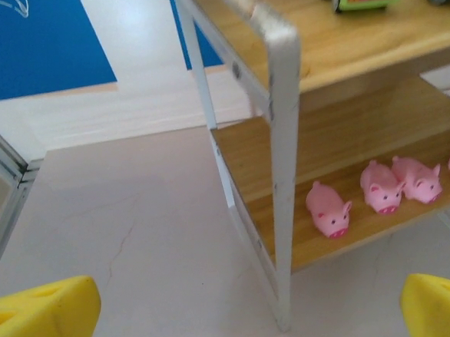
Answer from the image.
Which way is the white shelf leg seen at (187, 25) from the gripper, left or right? left
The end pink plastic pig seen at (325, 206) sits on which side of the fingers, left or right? right
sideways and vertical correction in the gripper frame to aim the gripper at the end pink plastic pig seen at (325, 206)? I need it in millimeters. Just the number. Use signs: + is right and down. [67, 60]
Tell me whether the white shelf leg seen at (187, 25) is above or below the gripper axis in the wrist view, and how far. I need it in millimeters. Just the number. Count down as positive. -79
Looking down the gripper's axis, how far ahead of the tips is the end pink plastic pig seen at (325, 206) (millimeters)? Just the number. 152
